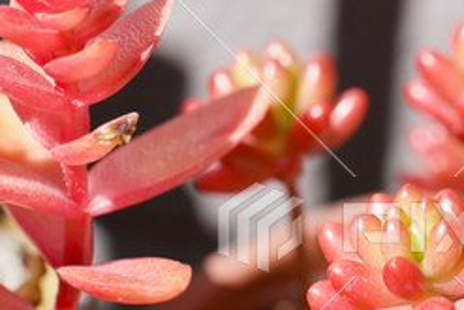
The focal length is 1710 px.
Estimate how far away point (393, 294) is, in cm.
21.7
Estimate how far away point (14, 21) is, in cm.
20.7
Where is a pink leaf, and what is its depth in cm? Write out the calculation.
Pixel: (173, 151)
Edge pixels: (89, 205), (265, 98)
Size in pixels = sqrt((265 - 89)^2 + (205 - 98)^2) = 206 px
True size ≈ 2.9 cm
Distance from the camera = focal length * true size / size in pixels = 1710 * 2.9 / 206 = 24.1 cm
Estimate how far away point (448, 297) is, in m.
0.221
